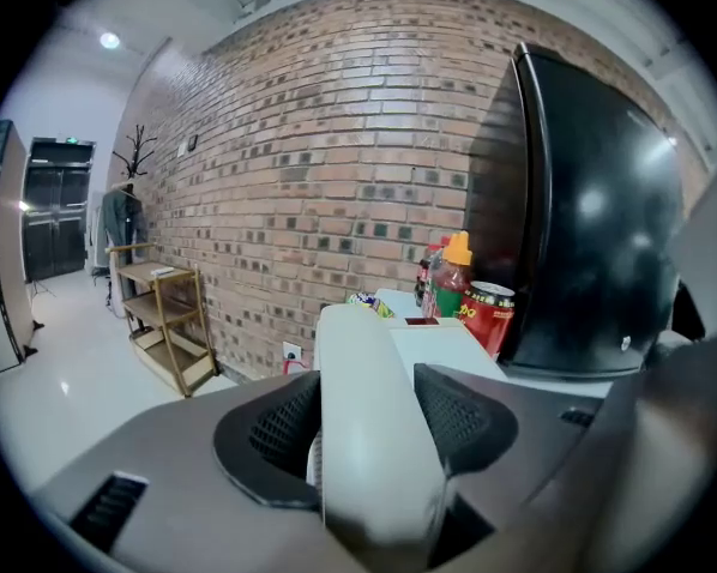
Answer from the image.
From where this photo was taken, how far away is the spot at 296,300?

roughly 27.2 inches

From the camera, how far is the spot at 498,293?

roughly 6.7 inches

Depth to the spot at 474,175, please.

roughly 14.7 inches

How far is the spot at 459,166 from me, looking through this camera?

roughly 17.3 inches

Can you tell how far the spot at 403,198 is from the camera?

roughly 20.1 inches

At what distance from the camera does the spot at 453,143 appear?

roughly 16.7 inches

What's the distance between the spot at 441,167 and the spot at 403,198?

roughly 6.1 inches

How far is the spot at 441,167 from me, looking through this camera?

roughly 17.9 inches

